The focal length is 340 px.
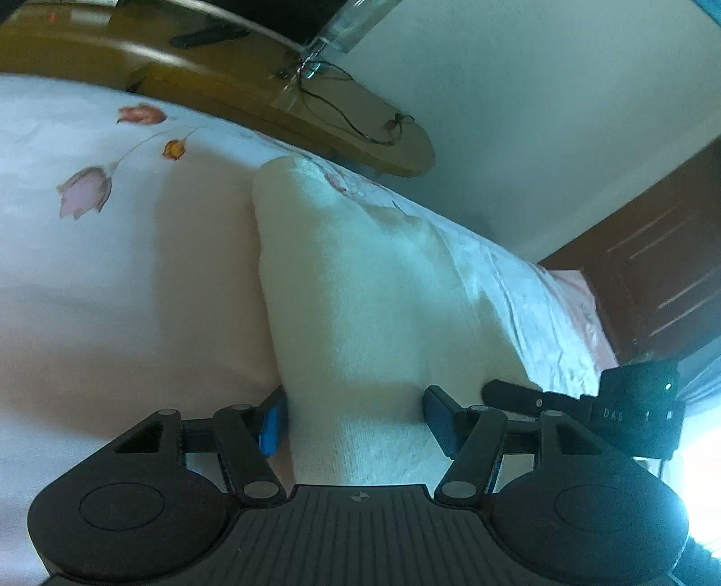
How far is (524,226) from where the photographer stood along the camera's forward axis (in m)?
1.509

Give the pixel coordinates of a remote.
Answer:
(207, 38)

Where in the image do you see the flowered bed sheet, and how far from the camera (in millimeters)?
[112, 280], 109 millimeters

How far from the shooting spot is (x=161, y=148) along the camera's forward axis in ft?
0.493

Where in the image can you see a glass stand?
(342,27)

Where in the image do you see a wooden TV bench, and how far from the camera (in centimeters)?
[270, 104], 44.0 centimeters

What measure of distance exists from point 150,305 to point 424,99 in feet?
3.428

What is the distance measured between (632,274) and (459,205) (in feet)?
3.322

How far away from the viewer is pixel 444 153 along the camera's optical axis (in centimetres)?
107.8

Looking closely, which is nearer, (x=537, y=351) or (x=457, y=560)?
(x=457, y=560)

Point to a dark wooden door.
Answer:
(653, 270)

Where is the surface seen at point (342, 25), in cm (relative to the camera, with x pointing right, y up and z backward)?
(-4.1, 63.5, -54.2)

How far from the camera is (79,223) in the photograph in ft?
0.338

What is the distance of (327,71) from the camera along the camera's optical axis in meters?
0.682

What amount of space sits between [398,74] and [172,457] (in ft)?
3.385

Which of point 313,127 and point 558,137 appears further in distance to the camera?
point 558,137

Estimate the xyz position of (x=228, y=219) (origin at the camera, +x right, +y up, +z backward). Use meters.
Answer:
(-0.069, 0.049, -0.163)

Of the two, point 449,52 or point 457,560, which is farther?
point 449,52

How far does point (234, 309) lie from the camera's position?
0.478 ft

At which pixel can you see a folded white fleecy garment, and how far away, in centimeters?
(360, 288), 15.2 centimeters

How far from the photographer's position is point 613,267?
1.396 m

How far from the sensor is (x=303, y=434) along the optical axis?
0.121 metres

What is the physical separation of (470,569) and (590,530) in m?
0.025
